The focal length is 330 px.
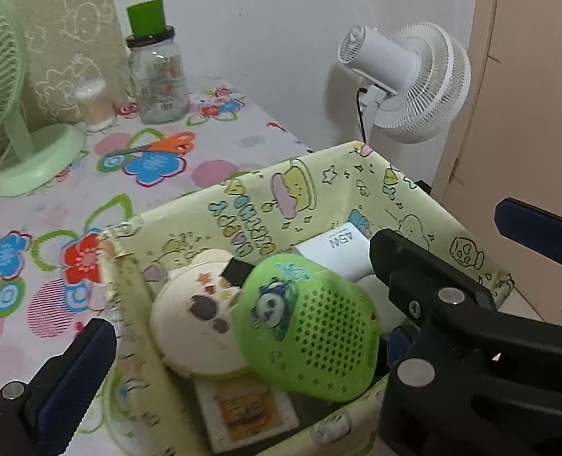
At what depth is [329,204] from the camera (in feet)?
0.819

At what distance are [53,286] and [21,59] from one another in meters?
0.253

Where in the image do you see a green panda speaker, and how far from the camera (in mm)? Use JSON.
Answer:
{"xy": [307, 326], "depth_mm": 161}

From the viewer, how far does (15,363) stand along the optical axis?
19.5cm

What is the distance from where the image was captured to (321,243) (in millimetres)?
246

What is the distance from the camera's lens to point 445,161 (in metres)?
1.183

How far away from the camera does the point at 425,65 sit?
1.842 ft

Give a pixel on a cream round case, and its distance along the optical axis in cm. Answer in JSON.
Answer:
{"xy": [199, 314], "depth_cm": 16.9}

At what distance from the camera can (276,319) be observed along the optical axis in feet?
0.501

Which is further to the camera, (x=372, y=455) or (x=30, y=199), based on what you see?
(x=30, y=199)

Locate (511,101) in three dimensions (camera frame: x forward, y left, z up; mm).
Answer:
(810, -756, 403)

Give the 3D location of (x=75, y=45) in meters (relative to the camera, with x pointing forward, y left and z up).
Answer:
(0.405, 0.334, 0.309)

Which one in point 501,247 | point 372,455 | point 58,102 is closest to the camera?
point 372,455

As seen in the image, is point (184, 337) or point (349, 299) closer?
point (184, 337)

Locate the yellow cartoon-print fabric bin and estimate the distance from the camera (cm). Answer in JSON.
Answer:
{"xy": [358, 189], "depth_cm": 24.5}

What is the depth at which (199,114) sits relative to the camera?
1.531 ft

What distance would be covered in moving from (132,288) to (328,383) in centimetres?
12.1

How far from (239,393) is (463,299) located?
12.0 cm

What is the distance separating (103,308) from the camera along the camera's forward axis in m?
0.242

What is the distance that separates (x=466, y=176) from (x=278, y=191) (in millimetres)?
1172
